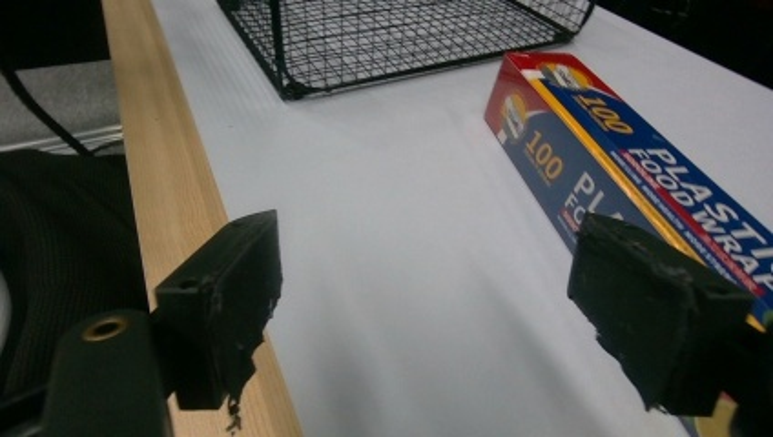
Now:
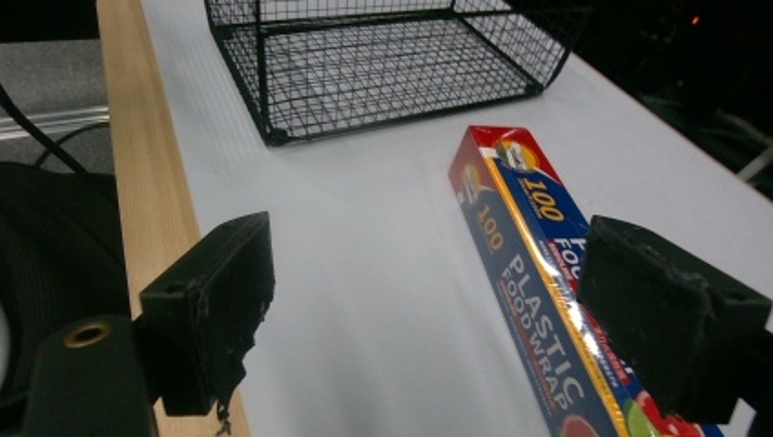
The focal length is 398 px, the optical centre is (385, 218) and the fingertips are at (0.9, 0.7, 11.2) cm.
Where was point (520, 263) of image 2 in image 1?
[589, 181]
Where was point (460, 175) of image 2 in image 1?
[499, 112]
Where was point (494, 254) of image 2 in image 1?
[552, 183]
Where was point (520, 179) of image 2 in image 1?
[575, 96]
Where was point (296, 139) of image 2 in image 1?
[315, 90]
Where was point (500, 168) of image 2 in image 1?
[549, 87]
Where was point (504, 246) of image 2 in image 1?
[564, 170]
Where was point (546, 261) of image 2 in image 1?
[623, 171]
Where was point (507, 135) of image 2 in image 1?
[551, 59]
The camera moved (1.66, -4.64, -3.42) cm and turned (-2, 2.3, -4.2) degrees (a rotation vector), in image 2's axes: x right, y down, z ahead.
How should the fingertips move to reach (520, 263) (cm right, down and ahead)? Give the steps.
In image 1: (589, 181)
Lens distortion: small
With the camera's turn undone = (589, 181) rotated by (2, -2.3, 4.2) degrees = (572, 182)
Shift in y = 182 - 263 = -81 px
Pixels from centre = 182 - 218 = -36 px
Depth = (focal length × move down - pixels from centre × move ahead) / shift = (398 × (-4.64) - (-36) × (-3.42)) / (-81) = (-1846.72 - 123.12) / (-81) = -1969.84 / (-81) = 24.3 cm
Right of the camera = (x - centre x) × depth / focal length = (520 - 385) × 24.3 / 398 = 8.2 cm
Down from the camera = (y - centre y) × depth / focal length = (263 - 218) × 24.3 / 398 = 2.7 cm
Offset = (right, down, depth) - fingertips = (8.2, 2.7, 24.3) - (0.9, 0.7, 11.2) = (7.3, 2.0, 13.1) cm
Between the fingers? no
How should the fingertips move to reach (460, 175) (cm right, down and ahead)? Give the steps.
In image 1: (499, 112)
Lens distortion: small
With the camera's turn undone = (499, 112) rotated by (2, -2.3, 4.2) degrees = (491, 106)
Shift in y = 106 - 175 = -69 px
Pixels from centre = 106 - 218 = -112 px
Depth = (focal length × move down - pixels from centre × move ahead) / shift = (398 × (-4.64) - (-112) × (-3.42)) / (-69) = (-1846.72 - 383.04) / (-69) = -2229.76 / (-69) = 32.3 cm
Right of the camera = (x - centre x) × depth / focal length = (460 - 385) × 32.3 / 398 = 6.1 cm
Down from the camera = (y - centre y) × depth / focal length = (175 - 218) × 32.3 / 398 = -3.5 cm
Offset = (right, down, depth) - fingertips = (6.1, -3.5, 32.3) - (0.9, 0.7, 11.2) = (5.2, -4.2, 21.1) cm
Between the fingers? no
